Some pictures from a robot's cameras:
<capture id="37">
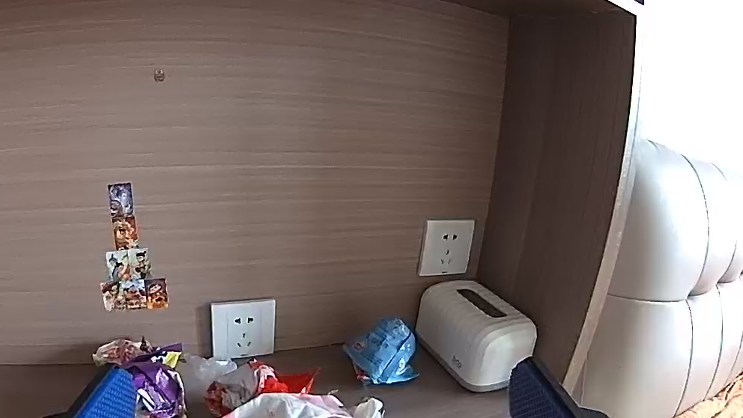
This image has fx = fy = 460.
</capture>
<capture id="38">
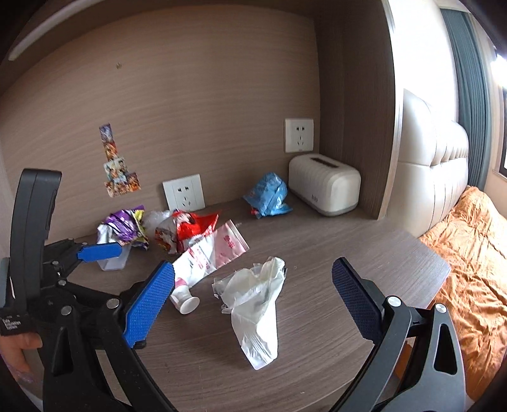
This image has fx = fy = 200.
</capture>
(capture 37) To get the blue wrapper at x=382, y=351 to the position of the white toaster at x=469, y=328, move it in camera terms 12 cm right, 2 cm up and 1 cm forward.
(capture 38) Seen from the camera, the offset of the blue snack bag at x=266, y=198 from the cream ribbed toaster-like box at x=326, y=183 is 12 cm left, 3 cm down and 1 cm forward.
